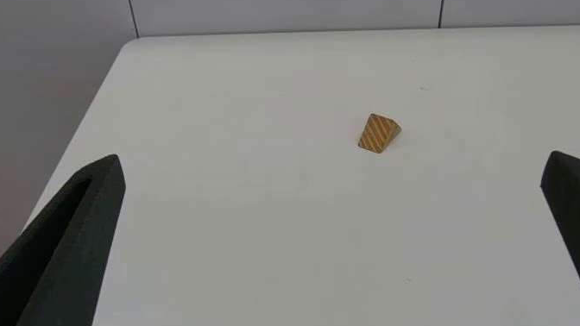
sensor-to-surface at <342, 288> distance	0.40 meters
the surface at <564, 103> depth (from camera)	0.59 meters
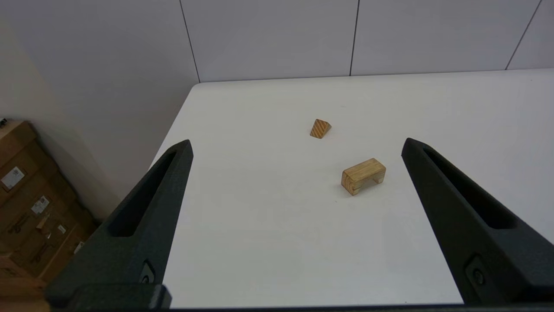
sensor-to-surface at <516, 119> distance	0.56 meters
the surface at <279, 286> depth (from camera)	0.32 meters
